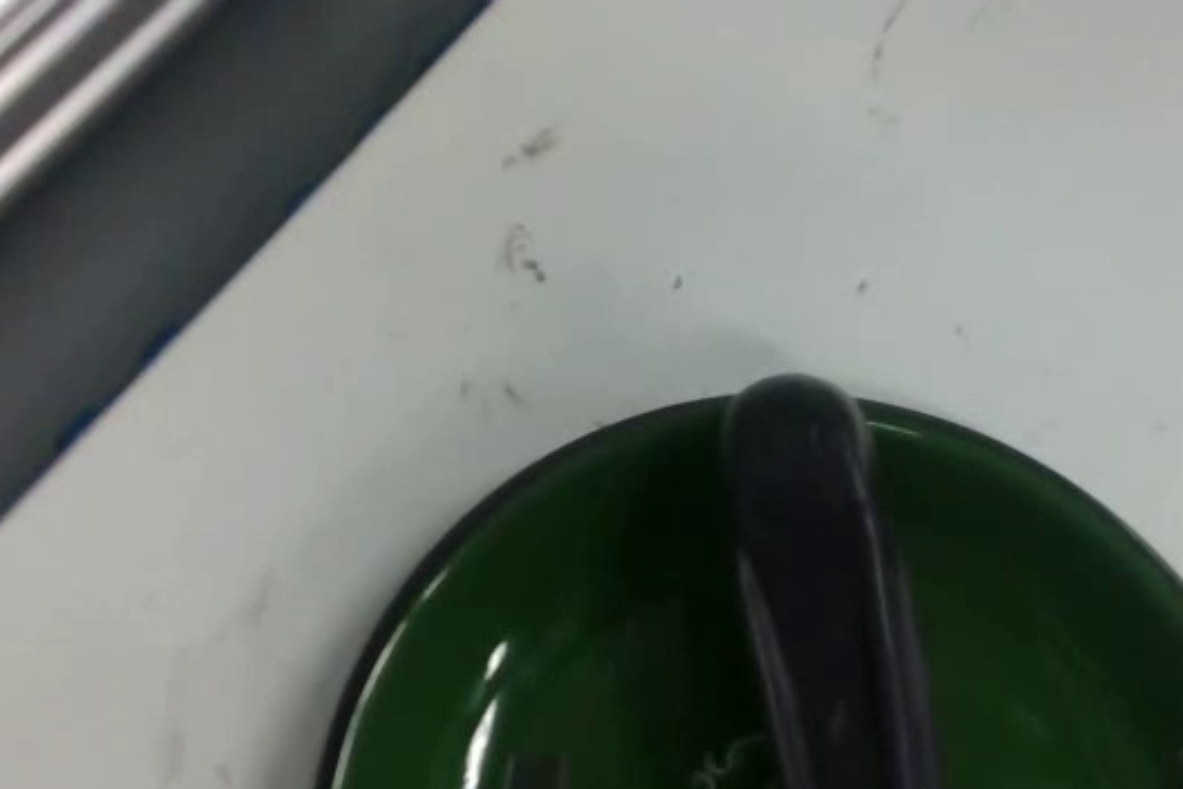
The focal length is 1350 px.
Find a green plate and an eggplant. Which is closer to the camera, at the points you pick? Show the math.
Green plate: at (578, 669), depth ≈ 33.7 cm
Eggplant: at (824, 649), depth ≈ 29.6 cm
Compare the depths: 29.6 < 33.7
Closer: eggplant
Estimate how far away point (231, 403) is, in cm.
36.1
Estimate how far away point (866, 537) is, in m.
0.299
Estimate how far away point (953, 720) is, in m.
0.339
